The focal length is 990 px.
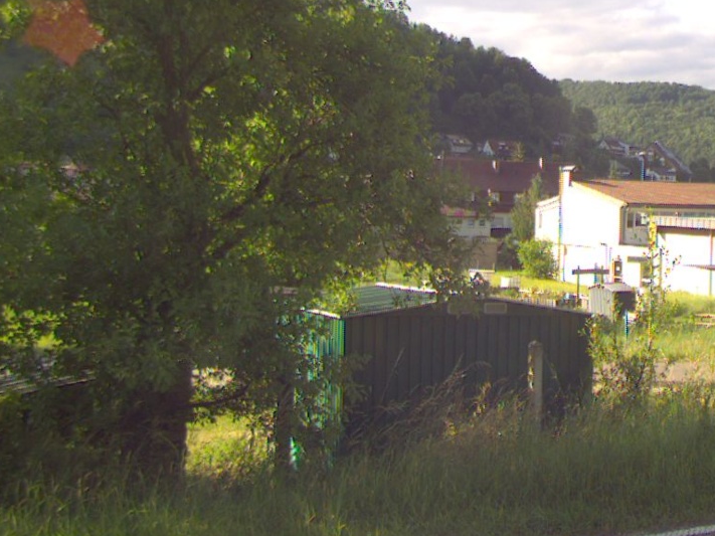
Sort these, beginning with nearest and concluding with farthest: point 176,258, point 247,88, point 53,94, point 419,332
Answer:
point 53,94
point 176,258
point 247,88
point 419,332

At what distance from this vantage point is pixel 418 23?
7252 millimetres

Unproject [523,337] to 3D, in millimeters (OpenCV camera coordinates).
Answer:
(1419, 564, 8316)

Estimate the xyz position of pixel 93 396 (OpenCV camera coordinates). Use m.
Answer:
(-1.61, 0.77, 6.54)

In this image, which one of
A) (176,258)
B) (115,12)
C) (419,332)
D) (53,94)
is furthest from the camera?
(419,332)

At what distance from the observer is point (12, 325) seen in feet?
24.3

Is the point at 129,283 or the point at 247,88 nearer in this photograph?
the point at 129,283

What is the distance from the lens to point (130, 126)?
24.4 ft

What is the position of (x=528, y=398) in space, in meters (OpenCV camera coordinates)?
(1.44, 1.06, 8.19)

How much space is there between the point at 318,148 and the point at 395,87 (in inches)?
39.1

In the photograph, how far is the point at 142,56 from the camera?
7.14m

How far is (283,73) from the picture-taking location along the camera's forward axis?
672cm

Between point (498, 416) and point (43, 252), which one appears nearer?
point (43, 252)

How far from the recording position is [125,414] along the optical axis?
7125 mm

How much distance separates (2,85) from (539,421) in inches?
189

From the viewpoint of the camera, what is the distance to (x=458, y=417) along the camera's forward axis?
7.93m

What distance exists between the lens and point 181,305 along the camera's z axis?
5.89m

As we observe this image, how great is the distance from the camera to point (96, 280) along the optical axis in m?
6.76

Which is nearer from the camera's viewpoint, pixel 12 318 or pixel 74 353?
pixel 74 353

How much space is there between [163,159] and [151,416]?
248cm

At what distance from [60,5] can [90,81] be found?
47 centimetres

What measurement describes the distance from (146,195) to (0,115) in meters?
1.09

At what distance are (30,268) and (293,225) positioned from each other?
1.58 meters
